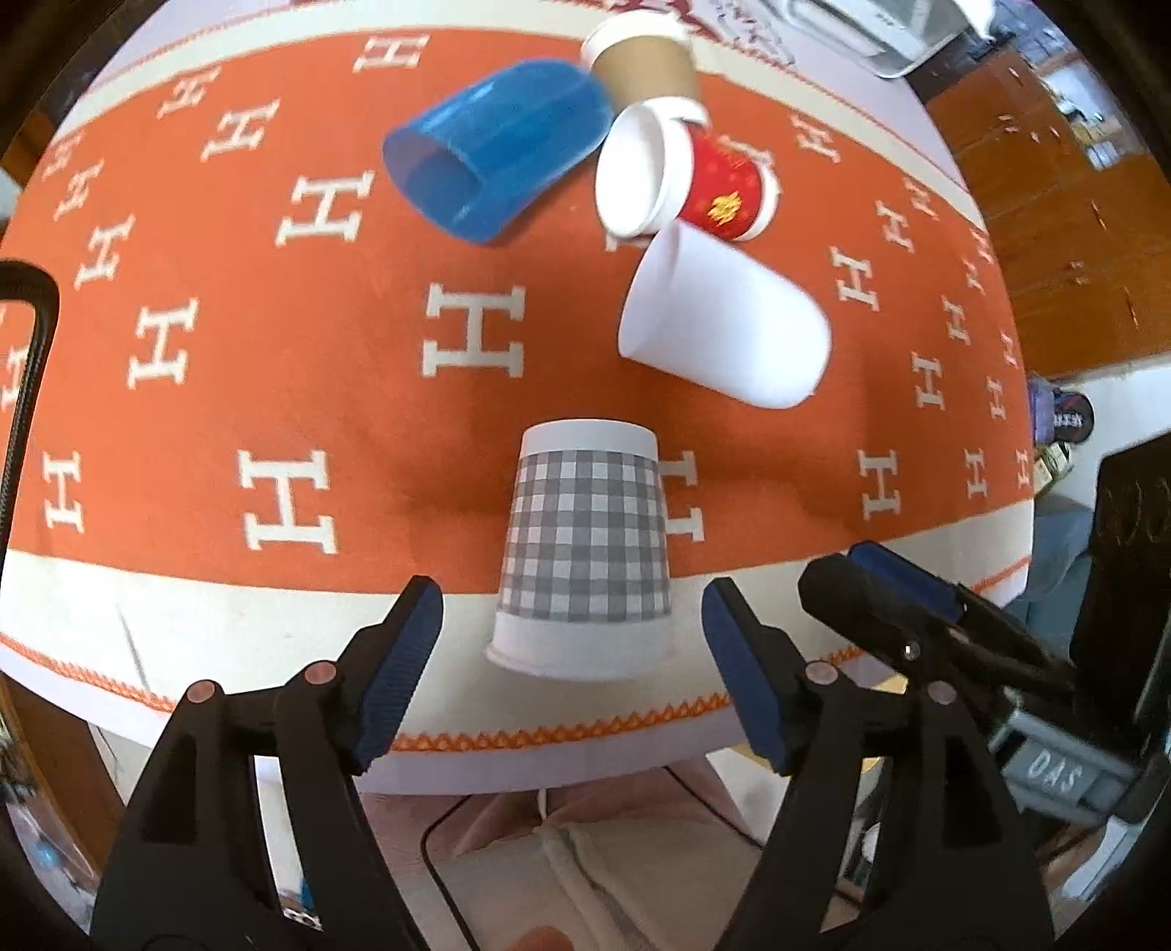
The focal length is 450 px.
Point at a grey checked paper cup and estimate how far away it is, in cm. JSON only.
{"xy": [585, 555], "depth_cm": 14.5}
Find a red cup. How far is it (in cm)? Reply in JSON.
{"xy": [688, 183], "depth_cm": 17.2}
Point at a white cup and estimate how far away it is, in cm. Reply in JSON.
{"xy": [724, 322], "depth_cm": 17.4}
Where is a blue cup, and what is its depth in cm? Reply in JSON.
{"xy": [498, 147], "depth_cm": 15.3}
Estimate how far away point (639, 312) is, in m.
0.20
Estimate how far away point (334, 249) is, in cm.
18.6
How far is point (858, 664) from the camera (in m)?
0.25
